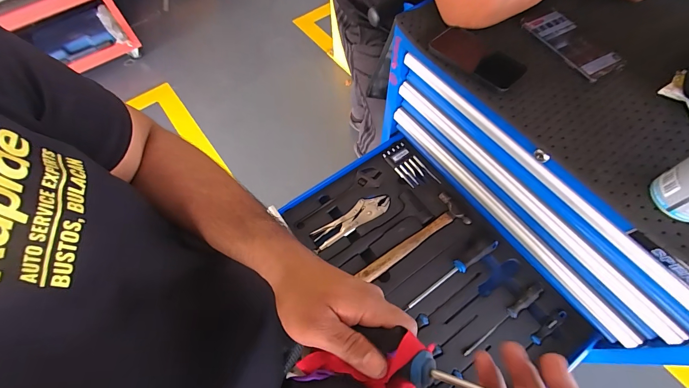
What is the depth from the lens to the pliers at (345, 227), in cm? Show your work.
Edges: (314, 241), (388, 196)
True span parallel to the image plane ≈ 20.0 cm
Span in pixels = √((388 - 314)² + (241 - 196)²) = 87 px
Focal length ≈ 320 px
Distance = focal length · true span / span in pixels = 320 · 20.0 / 87 = 73.6 cm
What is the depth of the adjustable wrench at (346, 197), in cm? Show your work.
Edges: (286, 218), (384, 177)
True span parallel to the image plane ≈ 25.5 cm
Span in pixels = √((384 - 286)² + (218 - 177)²) = 106 px
Distance = focal length · true span / span in pixels = 320 · 25.5 / 106 = 77.0 cm
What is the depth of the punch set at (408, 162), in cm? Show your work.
Edges: (397, 141), (439, 184)
True span parallel to the image plane ≈ 15.0 cm
Span in pixels = √((439 - 397)² + (184 - 141)²) = 60 px
Distance = focal length · true span / span in pixels = 320 · 15.0 / 60 = 80.0 cm
